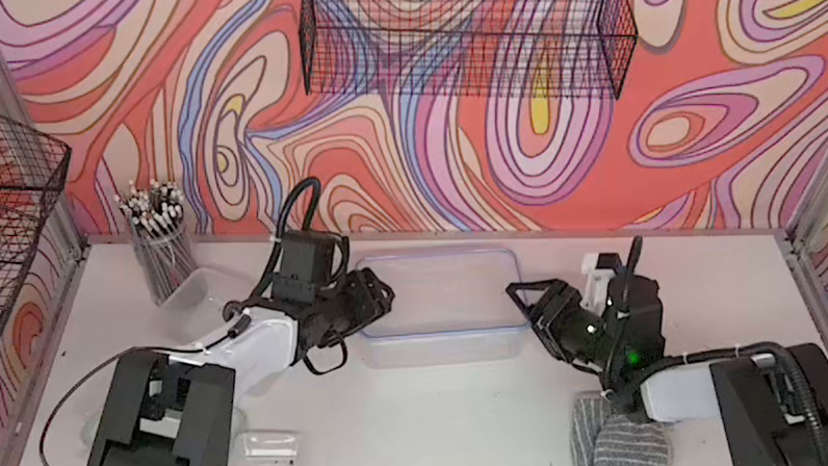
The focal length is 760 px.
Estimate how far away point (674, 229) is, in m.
1.268
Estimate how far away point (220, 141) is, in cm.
113.5
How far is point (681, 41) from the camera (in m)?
1.015
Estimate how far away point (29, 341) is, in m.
1.134
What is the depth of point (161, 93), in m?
1.067
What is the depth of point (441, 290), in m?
1.033
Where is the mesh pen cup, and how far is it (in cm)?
(155, 211), 100.7 cm
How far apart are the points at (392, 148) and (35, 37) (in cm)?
49.8
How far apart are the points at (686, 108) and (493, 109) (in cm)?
27.5
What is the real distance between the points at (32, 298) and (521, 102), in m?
0.783
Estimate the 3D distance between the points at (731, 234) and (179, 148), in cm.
89.7
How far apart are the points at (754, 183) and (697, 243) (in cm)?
12.5
